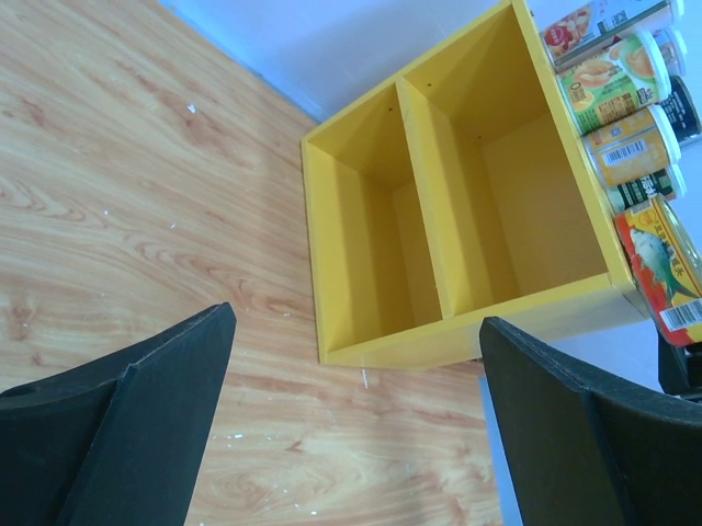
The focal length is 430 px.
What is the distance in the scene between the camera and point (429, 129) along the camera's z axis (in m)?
0.564

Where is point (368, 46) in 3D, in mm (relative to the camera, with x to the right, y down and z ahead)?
(15, -329, 636)

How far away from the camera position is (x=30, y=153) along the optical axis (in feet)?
1.149

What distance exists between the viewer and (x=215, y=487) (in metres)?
0.380

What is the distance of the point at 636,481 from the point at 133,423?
0.089 m

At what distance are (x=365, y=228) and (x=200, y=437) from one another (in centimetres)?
59.5

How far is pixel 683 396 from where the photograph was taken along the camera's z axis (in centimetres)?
37.7

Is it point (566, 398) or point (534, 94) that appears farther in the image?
point (534, 94)

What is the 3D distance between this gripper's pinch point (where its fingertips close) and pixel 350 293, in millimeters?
462

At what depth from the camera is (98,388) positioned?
0.240ft

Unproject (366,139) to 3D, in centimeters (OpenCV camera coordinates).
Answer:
(1.4, -19.7, 66.2)

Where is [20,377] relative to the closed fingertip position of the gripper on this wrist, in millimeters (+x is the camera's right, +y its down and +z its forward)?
(-237, 59, 148)

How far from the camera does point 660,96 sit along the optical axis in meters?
0.425

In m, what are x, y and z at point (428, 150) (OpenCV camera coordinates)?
(0.089, -0.146, 0.537)

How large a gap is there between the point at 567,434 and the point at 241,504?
15.30 inches

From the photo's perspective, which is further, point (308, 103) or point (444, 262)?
point (308, 103)

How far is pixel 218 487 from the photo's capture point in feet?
1.255

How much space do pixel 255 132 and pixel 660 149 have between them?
0.476m

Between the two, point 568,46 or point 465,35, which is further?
point 465,35

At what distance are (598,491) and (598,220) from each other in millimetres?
341

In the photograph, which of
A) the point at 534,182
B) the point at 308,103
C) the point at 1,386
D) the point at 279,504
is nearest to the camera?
the point at 1,386

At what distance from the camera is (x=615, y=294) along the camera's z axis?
14.78 inches

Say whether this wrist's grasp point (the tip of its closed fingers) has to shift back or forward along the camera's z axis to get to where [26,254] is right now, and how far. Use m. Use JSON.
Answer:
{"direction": "forward", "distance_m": 0.175}

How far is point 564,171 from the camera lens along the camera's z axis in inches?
24.31

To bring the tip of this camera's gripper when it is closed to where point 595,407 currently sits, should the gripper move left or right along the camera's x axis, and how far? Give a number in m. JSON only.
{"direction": "right", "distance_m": 0.045}

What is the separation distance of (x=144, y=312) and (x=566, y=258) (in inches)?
20.83

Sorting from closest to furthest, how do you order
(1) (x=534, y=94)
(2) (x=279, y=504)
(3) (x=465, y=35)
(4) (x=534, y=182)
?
(2) (x=279, y=504) < (3) (x=465, y=35) < (1) (x=534, y=94) < (4) (x=534, y=182)
